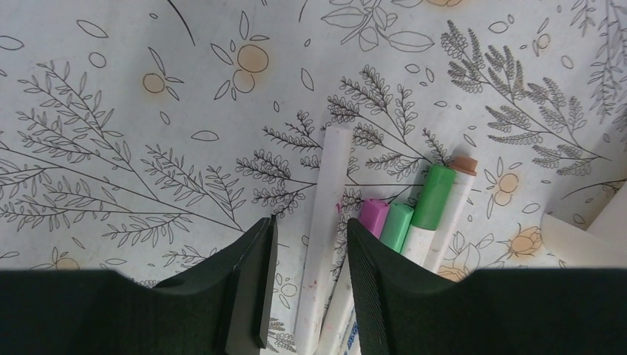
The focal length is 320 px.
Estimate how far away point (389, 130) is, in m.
0.147
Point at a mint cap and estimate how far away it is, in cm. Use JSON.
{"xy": [397, 225], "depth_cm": 15.0}
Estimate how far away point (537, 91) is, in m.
0.149
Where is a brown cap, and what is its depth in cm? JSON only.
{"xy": [464, 164], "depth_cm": 14.6}
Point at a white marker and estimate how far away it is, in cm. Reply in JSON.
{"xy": [329, 192], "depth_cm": 14.4}
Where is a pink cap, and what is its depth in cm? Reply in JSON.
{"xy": [372, 216], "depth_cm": 15.0}
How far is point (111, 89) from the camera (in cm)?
13.0
